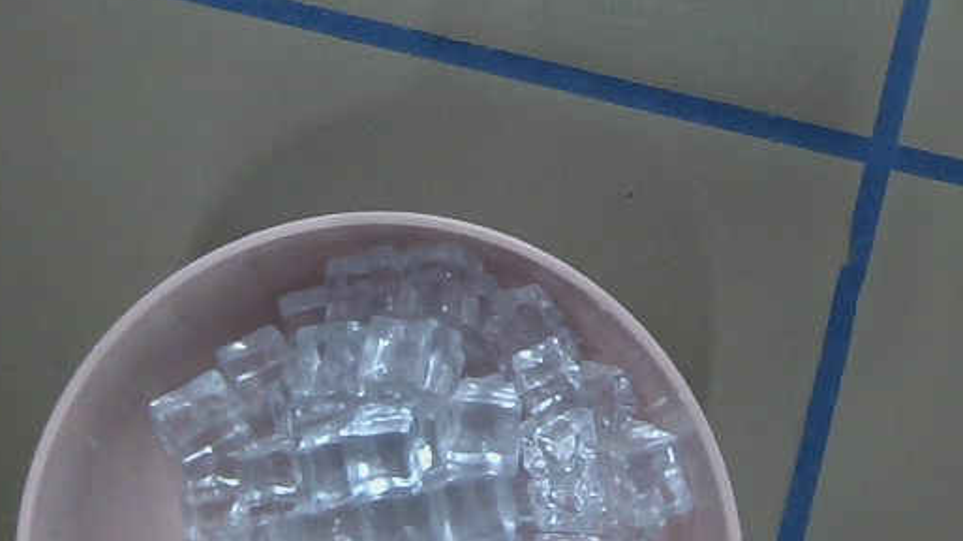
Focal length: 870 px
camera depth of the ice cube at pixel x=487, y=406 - 276 mm
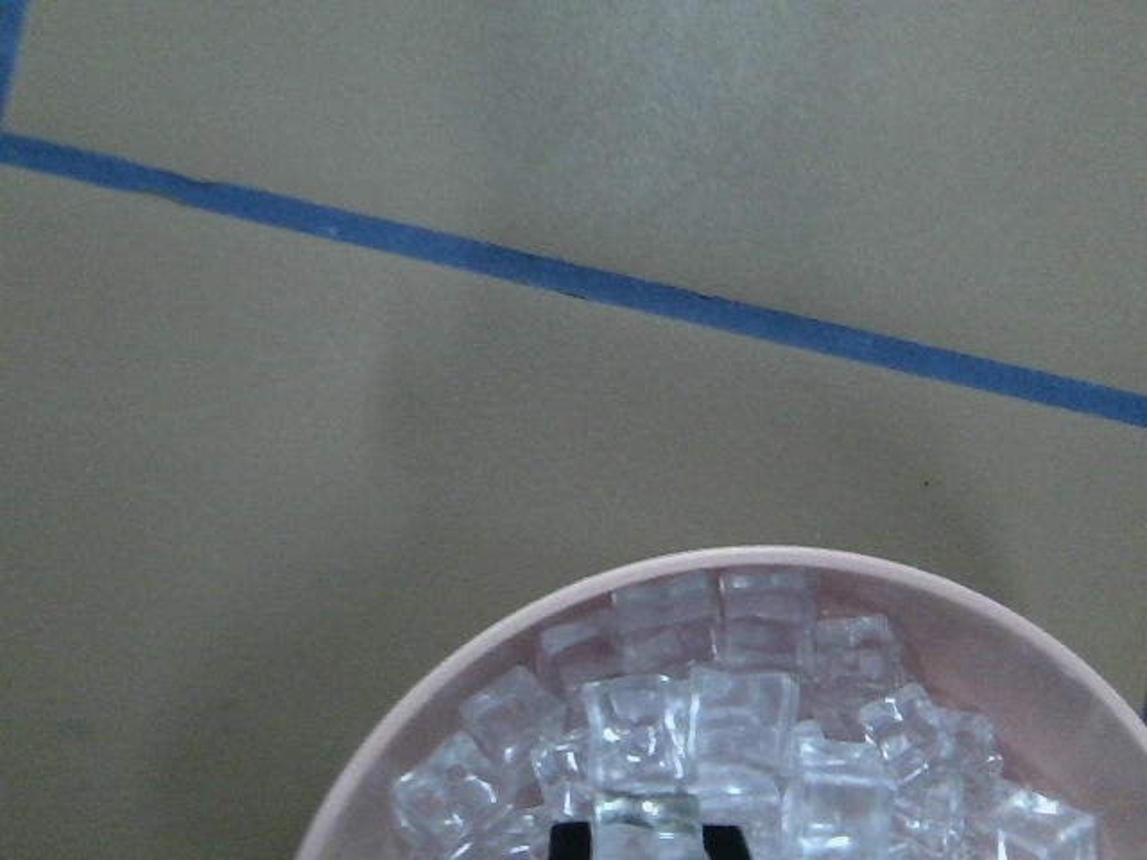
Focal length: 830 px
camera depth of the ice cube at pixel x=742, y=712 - 201 mm
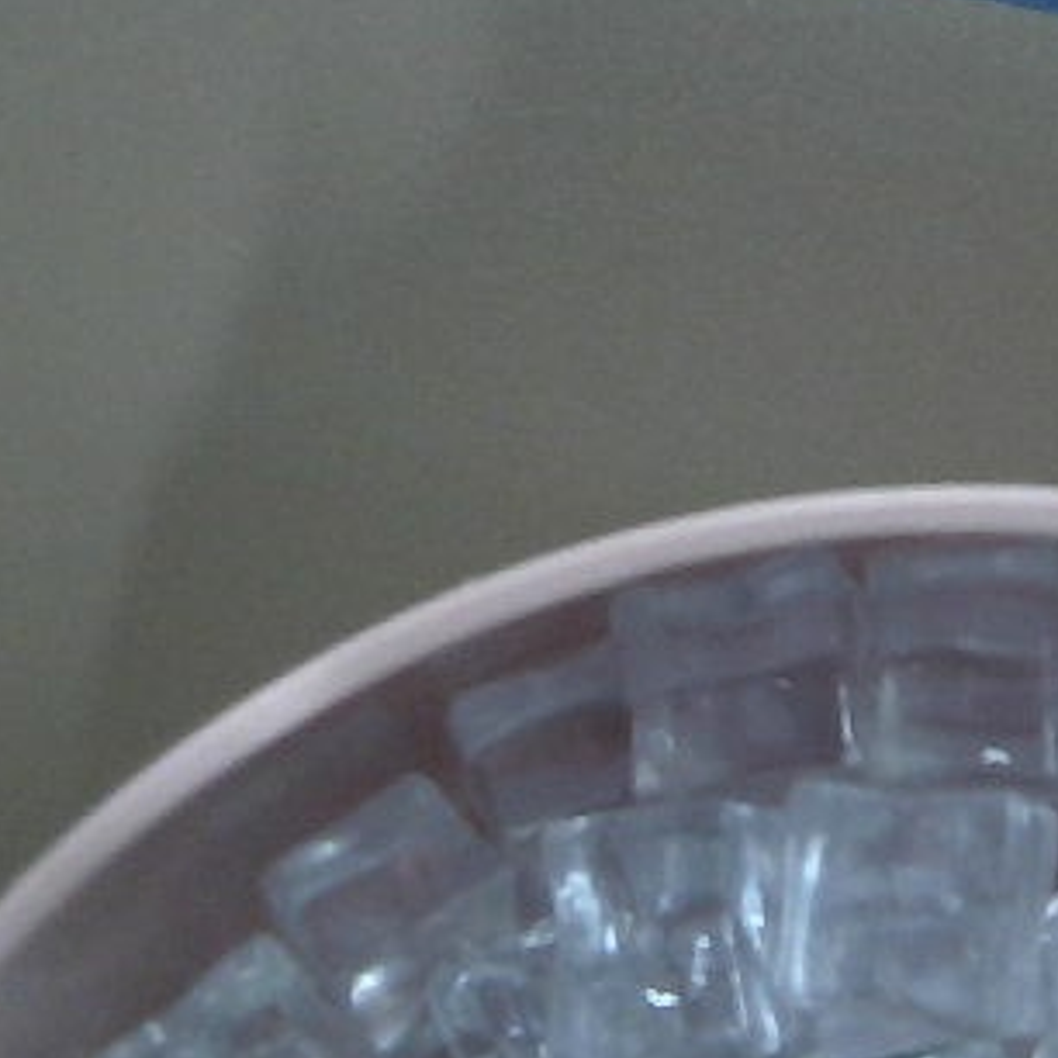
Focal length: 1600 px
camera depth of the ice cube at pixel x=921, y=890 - 160 mm
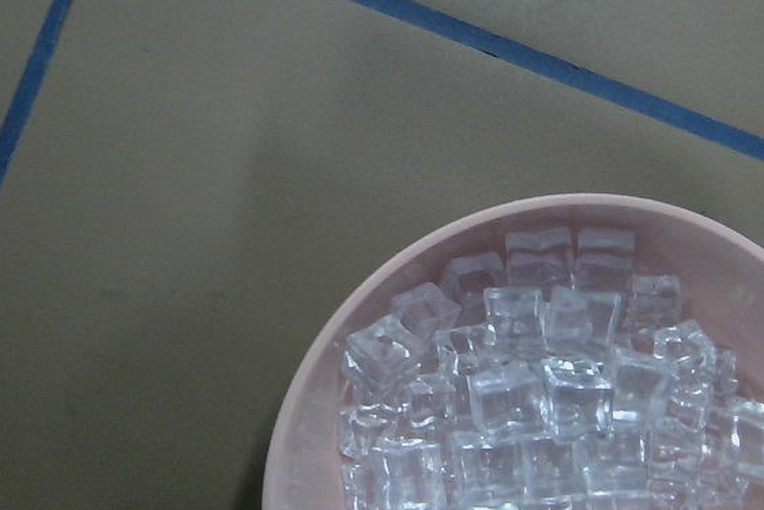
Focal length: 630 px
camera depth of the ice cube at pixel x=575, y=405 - 238 mm
